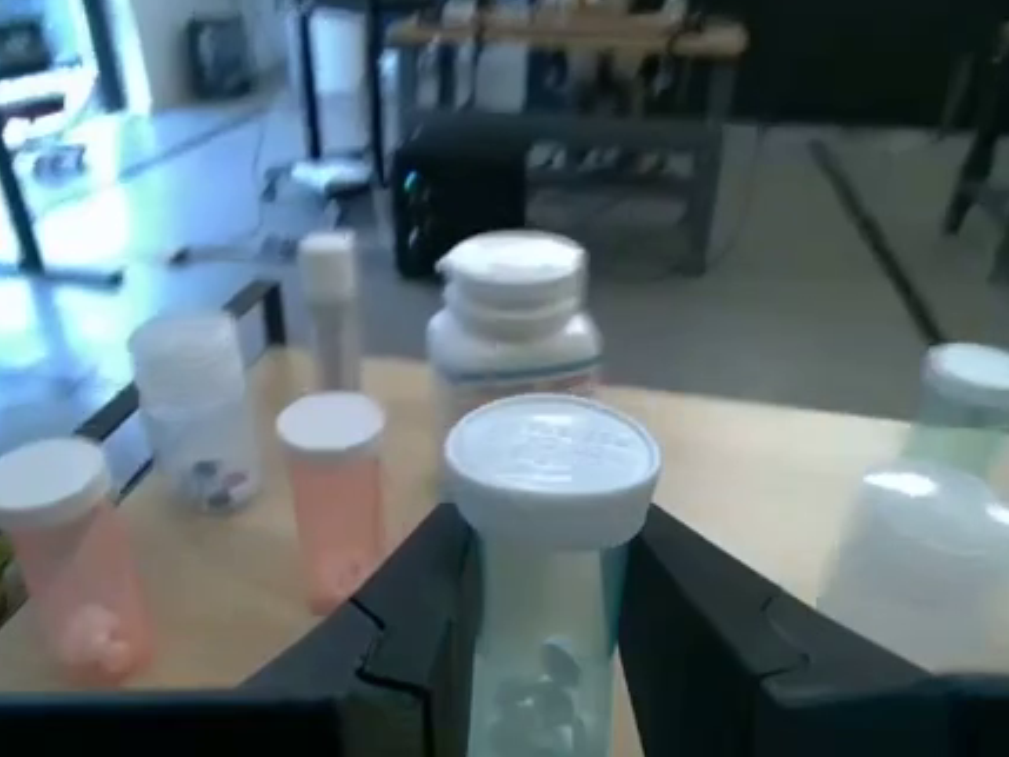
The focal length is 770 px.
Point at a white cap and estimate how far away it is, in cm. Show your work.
Pixel: (549, 457)
Edges: (450, 472), (659, 472)
Span in the image = 659 - 450 = 209 px
Physical span ≈ 2.4 cm
Depth = focal length · physical span / span in the image = 770 · 2.4 / 209 = 8.8 cm
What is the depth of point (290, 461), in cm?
19.1
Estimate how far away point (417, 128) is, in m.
2.648
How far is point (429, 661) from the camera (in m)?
0.063
